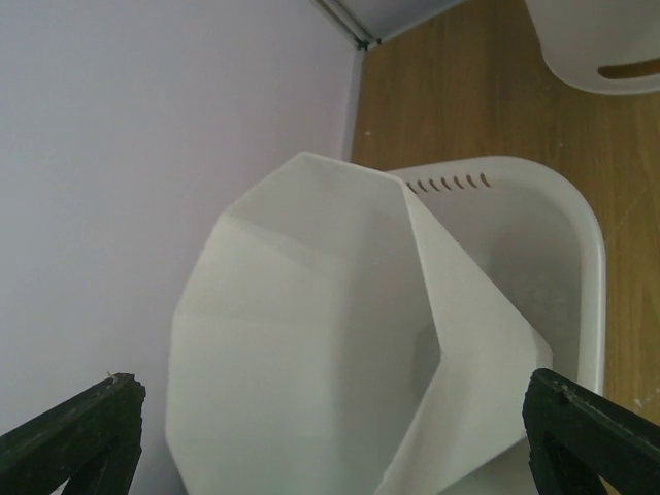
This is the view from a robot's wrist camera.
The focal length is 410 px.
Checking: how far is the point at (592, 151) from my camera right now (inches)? 16.3in
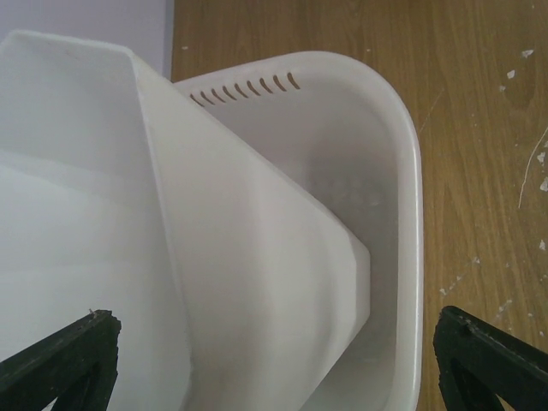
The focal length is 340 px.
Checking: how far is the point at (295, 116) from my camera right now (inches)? 11.4in
